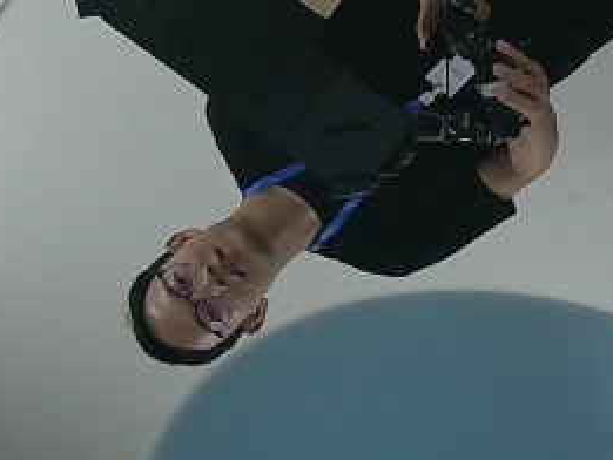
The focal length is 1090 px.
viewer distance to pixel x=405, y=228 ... 5.9 feet
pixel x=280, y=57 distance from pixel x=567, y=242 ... 5.1 feet
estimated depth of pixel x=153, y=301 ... 5.6 feet
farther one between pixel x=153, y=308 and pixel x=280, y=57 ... pixel x=153, y=308
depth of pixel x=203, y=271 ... 5.5 feet
